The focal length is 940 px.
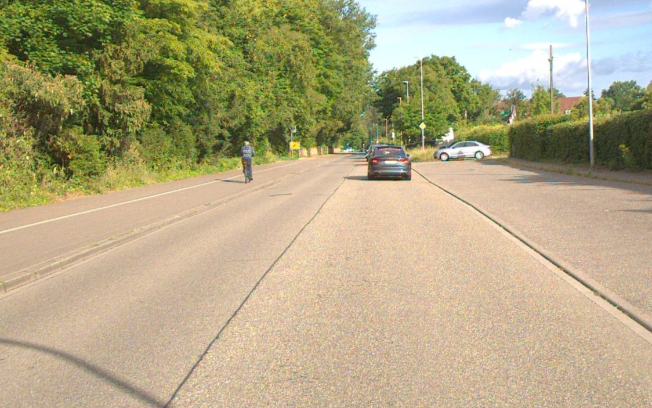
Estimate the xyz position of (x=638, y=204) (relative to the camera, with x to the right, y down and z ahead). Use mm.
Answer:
(6648, 12, 19673)

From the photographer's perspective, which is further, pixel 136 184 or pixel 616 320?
pixel 136 184

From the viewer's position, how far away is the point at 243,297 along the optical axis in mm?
9344

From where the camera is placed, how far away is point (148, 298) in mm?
9760

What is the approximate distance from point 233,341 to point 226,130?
52.7m

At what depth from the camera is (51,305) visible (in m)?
9.70

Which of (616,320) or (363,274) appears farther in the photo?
(363,274)

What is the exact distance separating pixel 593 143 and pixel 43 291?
31.7 meters

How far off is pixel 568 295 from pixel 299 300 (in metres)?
2.77

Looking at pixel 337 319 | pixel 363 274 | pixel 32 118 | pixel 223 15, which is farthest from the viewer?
pixel 223 15

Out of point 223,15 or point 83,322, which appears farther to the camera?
point 223,15

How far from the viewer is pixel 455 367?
6417mm

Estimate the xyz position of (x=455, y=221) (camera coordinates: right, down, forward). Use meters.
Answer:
(2.47, 0.33, 17.92)

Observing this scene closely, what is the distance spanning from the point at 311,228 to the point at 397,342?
387 inches

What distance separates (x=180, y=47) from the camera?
41.0 m

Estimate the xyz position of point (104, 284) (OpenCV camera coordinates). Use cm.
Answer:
(-255, 88, 1103)

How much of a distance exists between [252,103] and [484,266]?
165 ft

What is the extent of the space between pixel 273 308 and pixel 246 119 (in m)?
55.0

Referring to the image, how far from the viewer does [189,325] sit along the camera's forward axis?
7.97 meters

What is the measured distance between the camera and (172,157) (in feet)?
149

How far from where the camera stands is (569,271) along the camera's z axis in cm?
1133

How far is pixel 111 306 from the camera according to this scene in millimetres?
9421

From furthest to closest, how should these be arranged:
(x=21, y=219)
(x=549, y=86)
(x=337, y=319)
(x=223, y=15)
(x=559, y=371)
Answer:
(x=549, y=86), (x=223, y=15), (x=21, y=219), (x=337, y=319), (x=559, y=371)
